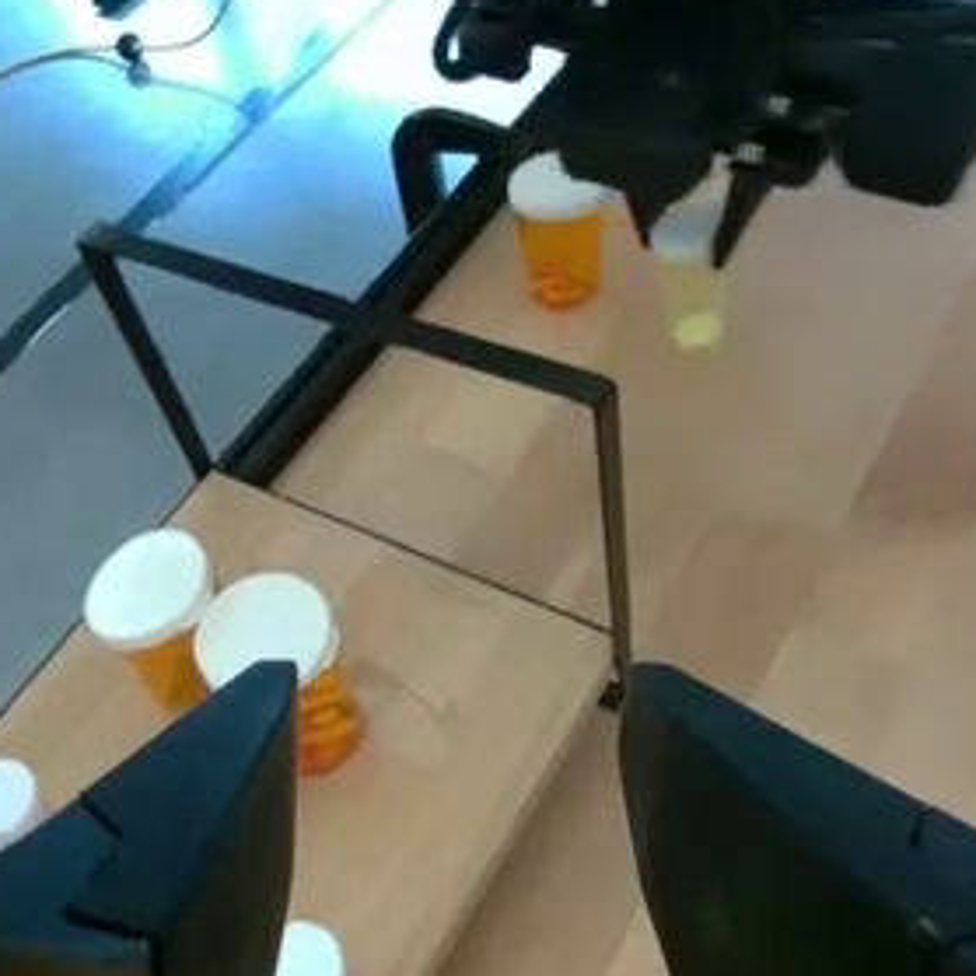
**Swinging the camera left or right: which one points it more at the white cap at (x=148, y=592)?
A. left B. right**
A

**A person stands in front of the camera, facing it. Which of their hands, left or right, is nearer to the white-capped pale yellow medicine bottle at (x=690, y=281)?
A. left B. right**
A

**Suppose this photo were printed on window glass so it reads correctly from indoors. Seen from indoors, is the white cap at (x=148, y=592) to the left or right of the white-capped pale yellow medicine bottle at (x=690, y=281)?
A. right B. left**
B

